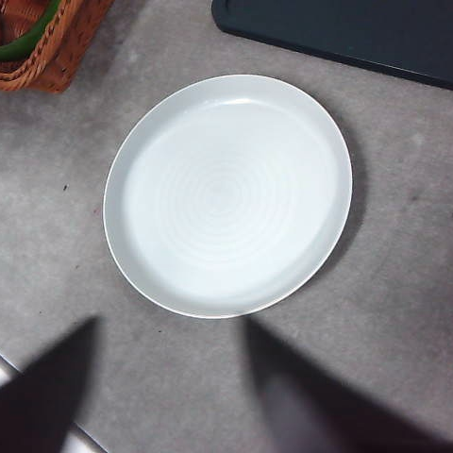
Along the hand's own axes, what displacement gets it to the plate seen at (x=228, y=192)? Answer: right 4.5cm, down 2.1cm, forward 20.3cm
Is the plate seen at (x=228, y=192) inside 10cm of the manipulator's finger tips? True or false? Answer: false
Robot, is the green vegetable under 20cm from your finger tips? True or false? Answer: false
